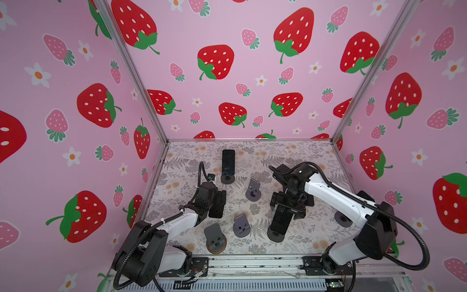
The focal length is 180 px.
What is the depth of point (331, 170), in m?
1.078
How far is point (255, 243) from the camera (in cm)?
81.6
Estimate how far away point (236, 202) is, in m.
0.943
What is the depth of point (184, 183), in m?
1.019
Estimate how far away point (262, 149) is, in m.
1.188
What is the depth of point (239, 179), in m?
1.035
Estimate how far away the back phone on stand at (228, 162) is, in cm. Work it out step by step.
Actual size ≈ 14.0 cm
Edge pixels: (228, 149), (228, 175)
Size in pixels = 175 − 149 = 26 px
Depth = focal length × actual size / size in pixels = 180 × 14.0 / 26 = 96.9 cm
